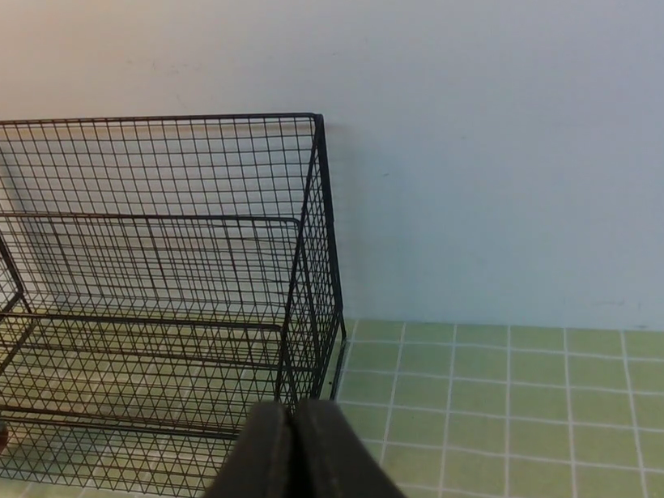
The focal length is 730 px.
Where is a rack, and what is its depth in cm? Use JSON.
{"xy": [151, 317], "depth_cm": 80.9}
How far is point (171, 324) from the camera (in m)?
0.764
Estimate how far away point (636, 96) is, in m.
0.541
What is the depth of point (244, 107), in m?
0.626
